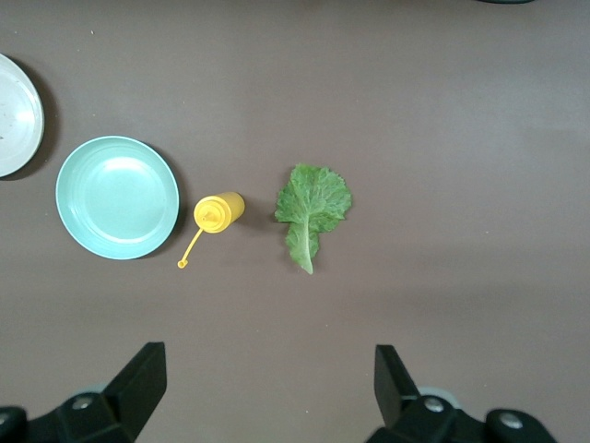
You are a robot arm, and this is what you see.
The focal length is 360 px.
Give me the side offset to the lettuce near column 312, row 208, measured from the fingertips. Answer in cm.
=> 4.0cm to the right, roughly.
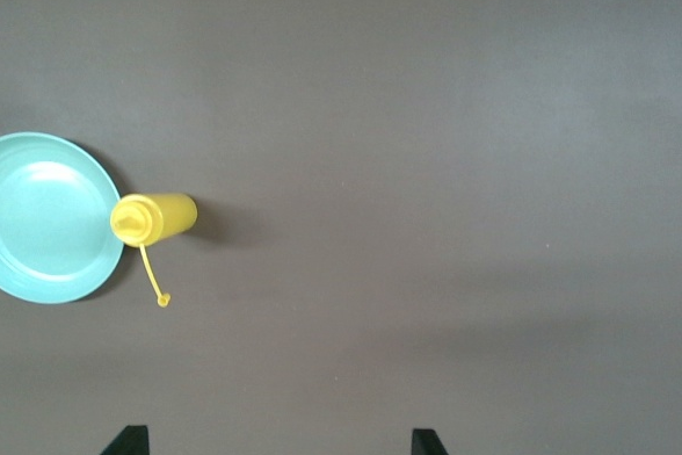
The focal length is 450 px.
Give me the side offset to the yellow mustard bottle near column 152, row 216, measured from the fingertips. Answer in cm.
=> 13.2cm to the left, roughly.
